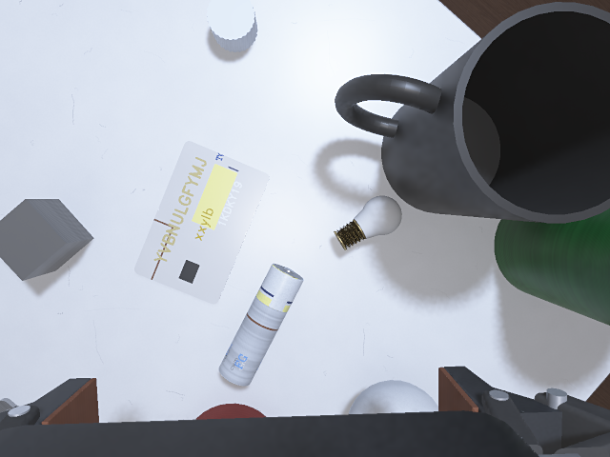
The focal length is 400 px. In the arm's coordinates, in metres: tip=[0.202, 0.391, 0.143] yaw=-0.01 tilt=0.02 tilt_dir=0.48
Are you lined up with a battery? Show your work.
Battery: at (260, 325)
Where the gripper would land: (278, 314)
Gap right in the image ≈ -0.010 m
Gap up in the image ≈ -0.005 m
Image right, in the arm's axes = (cos(yaw), sin(yaw)) = (cos(-0.01), sin(-0.01)) = (1.000, -0.010)
Image up, in the arm's axes = (-sin(yaw), cos(yaw)) = (0.010, 1.000)
Move = gap right · image right + gap up · image up = -0.010 · (1.000, -0.010) + (-0.005) · (0.010, 1.000) = (-0.010, -0.005) m
Goal = tip + move = (0.202, 0.391) + (-0.010, -0.005) = (0.192, 0.386) m
Distance to move = √((-0.010)² + (-0.005)²) = 0.011 m
Lined up (within 0.02 m)? 0.011 < 0.02, so yes
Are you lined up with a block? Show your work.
Block: at (40, 237)
Where the gripper would land: (278, 314)
Gap right in the image ≈ -0.121 m
Gap up in the image ≈ 0.049 m
Image right, in the arm's axes = (cos(yaw), sin(yaw)) = (cos(-0.01), sin(-0.01)) = (1.000, -0.010)
Image up, in the arm's axes = (-sin(yaw), cos(yaw)) = (0.010, 1.000)
Move = gap right · image right + gap up · image up = -0.121 · (1.000, -0.010) + 0.049 · (0.010, 1.000) = (-0.121, 0.050) m
Goal = tip + move = (0.202, 0.391) + (-0.121, 0.050) = (0.081, 0.441) m
Distance to move = √((-0.121)² + 0.050²) = 0.131 m
Lined up (within 0.02 m)? 0.131 ≥ 0.02, so no
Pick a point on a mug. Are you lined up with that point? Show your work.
Mug: at (559, 262)
Where the gripper would land: (278, 314)
Gap right in the image ≈ 0.135 m
Gap up in the image ≈ 0.032 m
Image right, in the arm's axes = (cos(yaw), sin(yaw)) = (cos(-0.01), sin(-0.01)) = (1.000, -0.010)
Image up, in the arm's axes = (-sin(yaw), cos(yaw)) = (0.010, 1.000)
Move = gap right · image right + gap up · image up = 0.135 · (1.000, -0.010) + 0.032 · (0.010, 1.000) = (0.135, 0.031) m
Goal = tip + move = (0.202, 0.391) + (0.135, 0.031) = (0.337, 0.422) m
Distance to move = √(0.135² + 0.031²) = 0.139 m
Lined up (within 0.02 m)? 0.139 ≥ 0.02, so no
